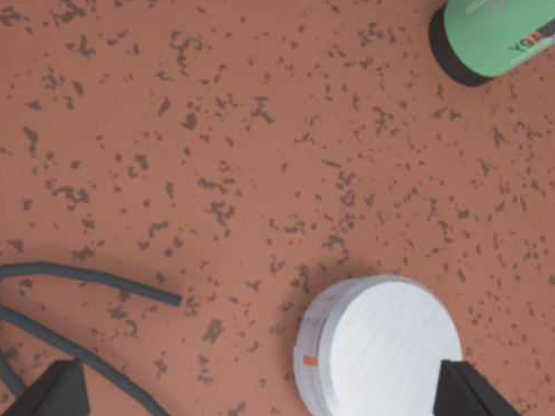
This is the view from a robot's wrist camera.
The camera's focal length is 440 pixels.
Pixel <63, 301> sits 18.6 centimetres from the camera.
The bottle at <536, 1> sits 25.2 centimetres from the camera.
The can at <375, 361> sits 20.1 centimetres from the camera.
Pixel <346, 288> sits 21.3 centimetres from the camera.
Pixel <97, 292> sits 19.2 centimetres from the camera.
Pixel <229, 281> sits 21.8 centimetres from the camera.
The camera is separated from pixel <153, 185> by 21.4 centimetres.
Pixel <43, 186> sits 19.4 centimetres from the camera.
